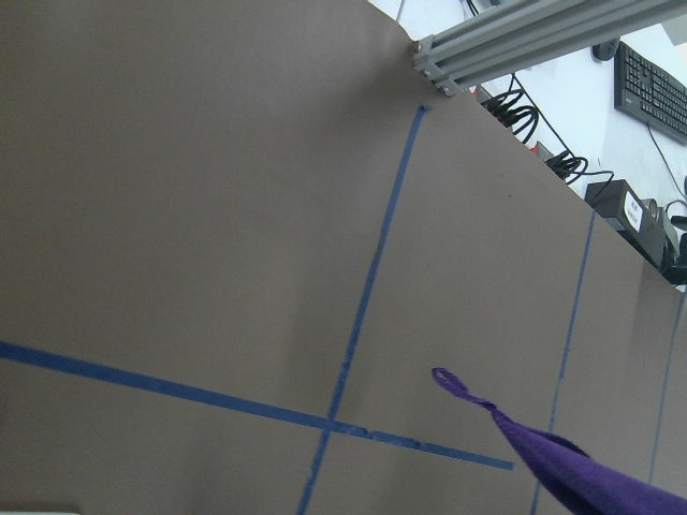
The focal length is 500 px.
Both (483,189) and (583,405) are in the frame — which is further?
(583,405)

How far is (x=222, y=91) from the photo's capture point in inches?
15.35

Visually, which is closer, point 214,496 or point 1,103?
point 1,103

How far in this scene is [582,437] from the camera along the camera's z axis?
29.47 inches

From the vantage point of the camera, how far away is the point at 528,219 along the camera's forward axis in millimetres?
655

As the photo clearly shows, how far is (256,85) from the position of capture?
0.41 metres

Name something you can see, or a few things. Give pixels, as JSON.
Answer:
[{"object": "loop tag", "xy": [456, 383]}]

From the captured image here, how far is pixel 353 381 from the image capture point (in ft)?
1.55

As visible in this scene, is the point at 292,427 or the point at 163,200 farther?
the point at 292,427

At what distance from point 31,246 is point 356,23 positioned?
341mm

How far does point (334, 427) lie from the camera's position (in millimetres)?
457

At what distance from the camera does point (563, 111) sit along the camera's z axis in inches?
35.30

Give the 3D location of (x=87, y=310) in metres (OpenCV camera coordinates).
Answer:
(-0.170, 0.034, 0.331)

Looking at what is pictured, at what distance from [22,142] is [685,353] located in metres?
1.18

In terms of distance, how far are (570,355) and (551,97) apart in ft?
1.48

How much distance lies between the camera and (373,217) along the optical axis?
0.49 meters

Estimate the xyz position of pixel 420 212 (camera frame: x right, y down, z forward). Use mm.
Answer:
(81, -49, 528)

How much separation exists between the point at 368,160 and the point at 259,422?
259 mm
